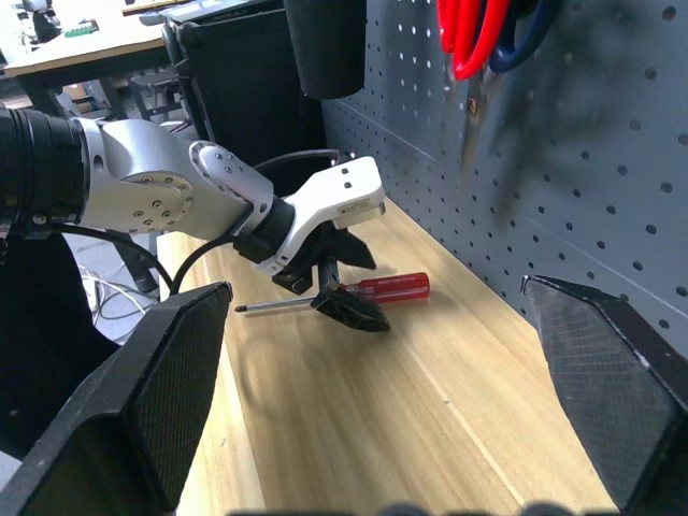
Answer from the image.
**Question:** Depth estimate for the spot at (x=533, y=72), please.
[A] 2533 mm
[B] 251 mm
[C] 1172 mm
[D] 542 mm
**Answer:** [B]

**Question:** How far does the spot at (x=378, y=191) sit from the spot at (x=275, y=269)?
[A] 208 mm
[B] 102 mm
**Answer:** [B]

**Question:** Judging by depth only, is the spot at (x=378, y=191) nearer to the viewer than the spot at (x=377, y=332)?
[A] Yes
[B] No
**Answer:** [A]

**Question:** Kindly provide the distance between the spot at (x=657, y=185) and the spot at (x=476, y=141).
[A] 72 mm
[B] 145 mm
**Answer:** [B]

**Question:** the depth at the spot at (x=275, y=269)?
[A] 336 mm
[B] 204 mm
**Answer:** [A]

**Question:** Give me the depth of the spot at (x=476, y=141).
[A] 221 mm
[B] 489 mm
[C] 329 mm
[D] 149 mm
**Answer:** [C]

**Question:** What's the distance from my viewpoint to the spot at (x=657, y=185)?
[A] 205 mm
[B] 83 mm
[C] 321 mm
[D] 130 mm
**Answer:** [A]

